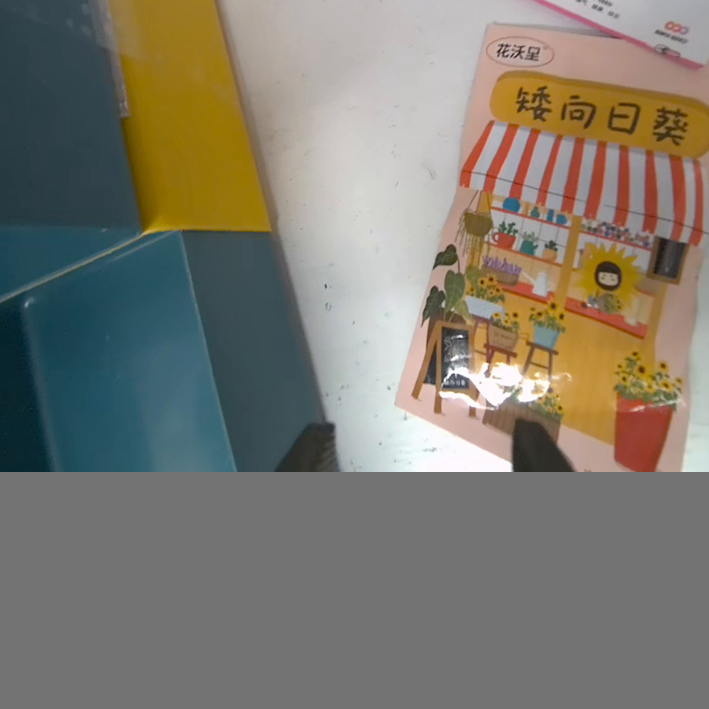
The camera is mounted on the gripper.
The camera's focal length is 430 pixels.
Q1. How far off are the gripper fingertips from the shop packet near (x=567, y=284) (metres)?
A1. About 0.116 metres

